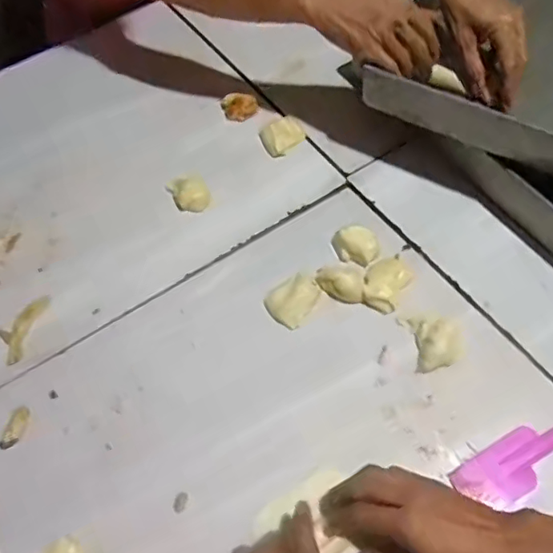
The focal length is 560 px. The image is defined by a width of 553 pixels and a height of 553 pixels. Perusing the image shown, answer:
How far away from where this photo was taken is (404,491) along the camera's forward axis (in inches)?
16.80

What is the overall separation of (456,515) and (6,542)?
14.74 inches

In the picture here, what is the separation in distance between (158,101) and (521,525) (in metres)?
0.656

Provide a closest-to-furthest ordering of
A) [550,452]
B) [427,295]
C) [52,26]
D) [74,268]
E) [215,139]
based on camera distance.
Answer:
[550,452] < [427,295] < [74,268] < [215,139] < [52,26]

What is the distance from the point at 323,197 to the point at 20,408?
1.308 feet

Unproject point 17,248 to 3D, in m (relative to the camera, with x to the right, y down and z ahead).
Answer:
(-0.307, -0.034, 0.659)

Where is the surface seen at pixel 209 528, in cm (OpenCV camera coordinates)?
(-5.7, 21.4, 47.2)

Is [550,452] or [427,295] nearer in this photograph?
[550,452]

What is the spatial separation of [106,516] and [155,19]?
72.9 cm

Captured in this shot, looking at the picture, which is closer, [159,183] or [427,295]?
[427,295]

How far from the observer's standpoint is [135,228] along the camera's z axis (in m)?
0.667

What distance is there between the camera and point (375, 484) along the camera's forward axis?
1.432 ft

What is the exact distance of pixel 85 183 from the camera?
0.710m

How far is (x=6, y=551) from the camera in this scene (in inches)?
18.70

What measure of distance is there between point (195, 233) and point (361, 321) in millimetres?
226

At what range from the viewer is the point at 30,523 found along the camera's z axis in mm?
483

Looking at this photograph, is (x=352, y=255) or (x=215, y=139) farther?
(x=215, y=139)

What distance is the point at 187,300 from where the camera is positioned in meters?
0.600

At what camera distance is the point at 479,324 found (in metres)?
0.551

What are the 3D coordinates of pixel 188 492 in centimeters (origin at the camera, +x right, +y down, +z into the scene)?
(-7.6, 18.8, 48.3)

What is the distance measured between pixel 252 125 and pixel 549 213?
1.235ft

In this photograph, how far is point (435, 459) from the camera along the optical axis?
1.609 ft

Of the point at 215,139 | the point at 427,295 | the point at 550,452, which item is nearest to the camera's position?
the point at 550,452
